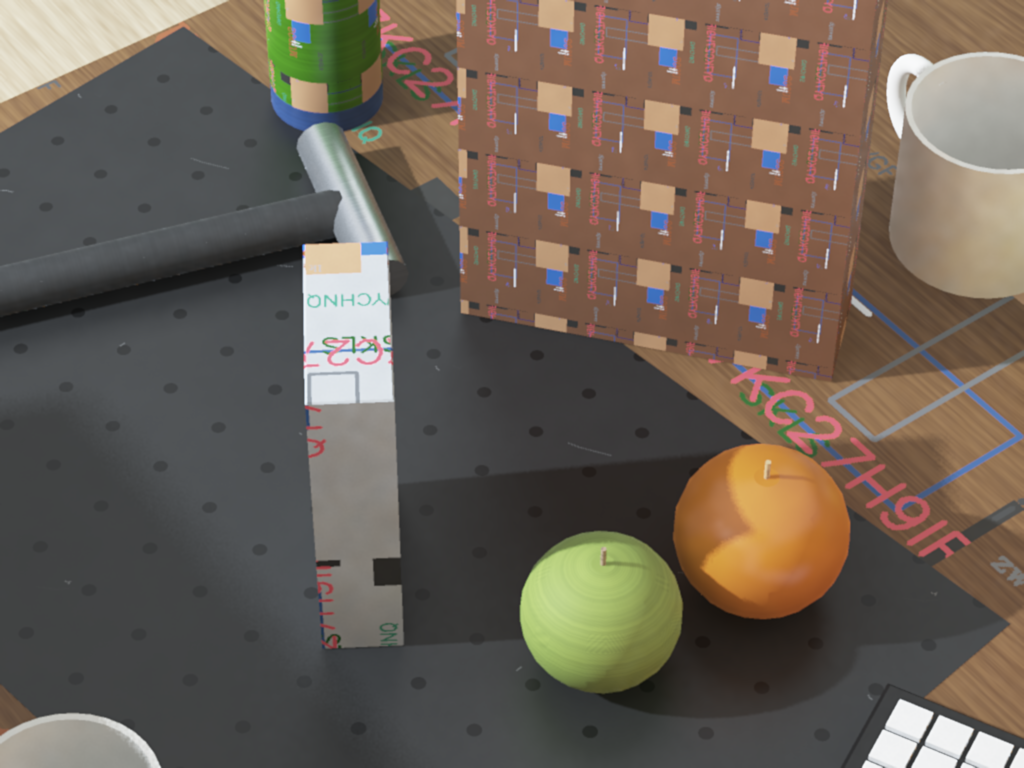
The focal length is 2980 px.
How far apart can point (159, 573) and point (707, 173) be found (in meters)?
0.319

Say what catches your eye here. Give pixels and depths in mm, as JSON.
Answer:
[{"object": "hammer", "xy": [218, 236], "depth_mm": 1519}]

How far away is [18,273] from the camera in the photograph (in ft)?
4.911

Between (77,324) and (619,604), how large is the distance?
36.0 cm

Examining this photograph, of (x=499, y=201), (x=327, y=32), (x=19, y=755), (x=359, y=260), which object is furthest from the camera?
(x=327, y=32)

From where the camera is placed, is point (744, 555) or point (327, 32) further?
point (327, 32)

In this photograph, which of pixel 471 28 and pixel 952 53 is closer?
pixel 471 28

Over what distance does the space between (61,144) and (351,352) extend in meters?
0.396

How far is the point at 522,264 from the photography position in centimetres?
147.7

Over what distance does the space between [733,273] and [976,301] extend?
0.497ft

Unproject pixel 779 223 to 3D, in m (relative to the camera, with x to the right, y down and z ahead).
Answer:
(0.127, -0.076, 1.413)

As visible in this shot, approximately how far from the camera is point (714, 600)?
4.441ft

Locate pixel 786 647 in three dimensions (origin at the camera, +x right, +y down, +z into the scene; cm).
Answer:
(12.6, 12.1, 136.6)

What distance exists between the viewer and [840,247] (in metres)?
1.414

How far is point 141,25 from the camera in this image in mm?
3003

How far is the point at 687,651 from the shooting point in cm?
136.5

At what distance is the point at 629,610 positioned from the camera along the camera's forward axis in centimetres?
130.3

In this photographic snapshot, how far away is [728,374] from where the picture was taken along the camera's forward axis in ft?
4.873
